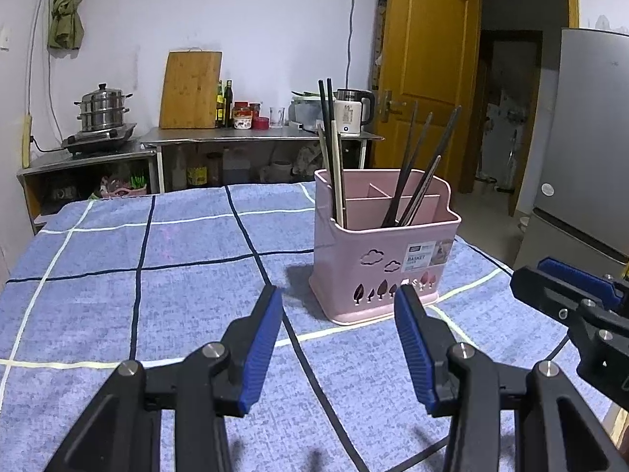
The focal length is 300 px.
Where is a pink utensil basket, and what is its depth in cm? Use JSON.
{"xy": [363, 262], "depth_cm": 24.5}
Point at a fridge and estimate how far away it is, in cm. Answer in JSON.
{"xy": [590, 149], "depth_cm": 68.0}
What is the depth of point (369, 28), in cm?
146.6
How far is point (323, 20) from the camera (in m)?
1.362
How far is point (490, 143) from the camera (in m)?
2.954
